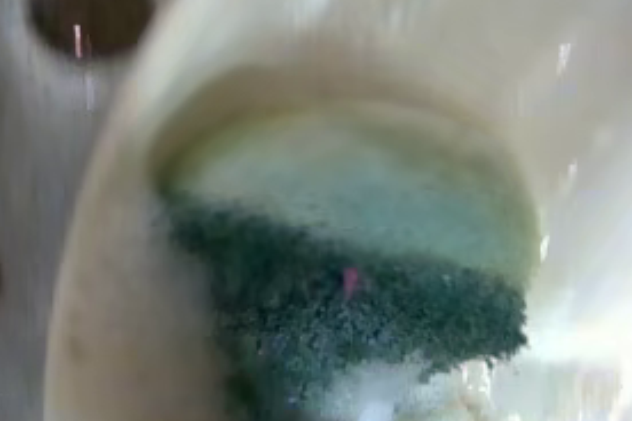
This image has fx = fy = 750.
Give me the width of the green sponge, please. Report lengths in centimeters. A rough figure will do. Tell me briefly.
About 4 cm, judging by the image.

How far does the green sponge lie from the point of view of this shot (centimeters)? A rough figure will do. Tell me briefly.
9 cm.

